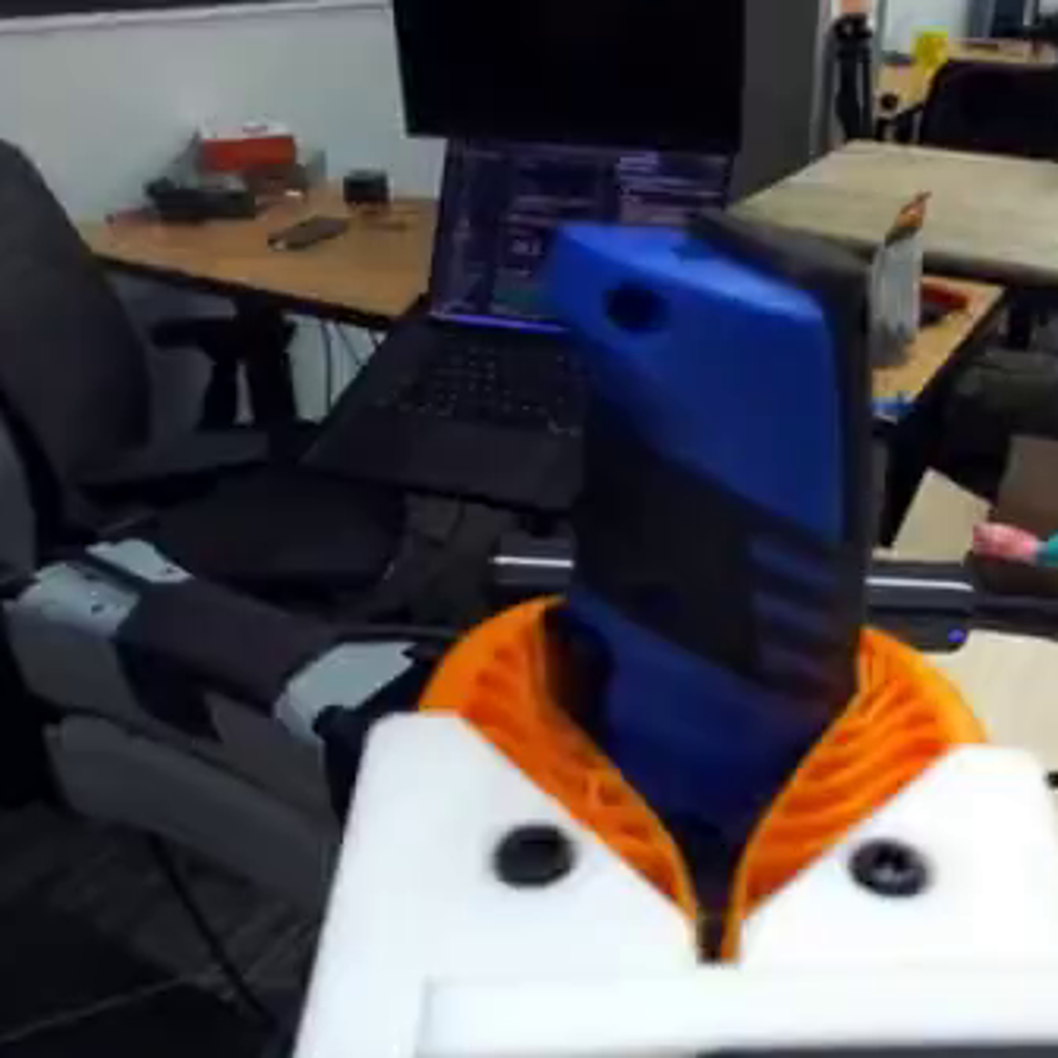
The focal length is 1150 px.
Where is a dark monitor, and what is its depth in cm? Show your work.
Pixel: (533, 64)
Edges: (401, 70), (741, 70)
Size in the image = 741 - 401 = 340 px
True size ≈ 59.7 cm
Depth = focal length · true size / size in the image = 1150 · 59.7 / 340 = 201.9 cm
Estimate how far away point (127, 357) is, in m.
1.790
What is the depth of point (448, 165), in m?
1.193
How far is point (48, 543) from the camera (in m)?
1.509
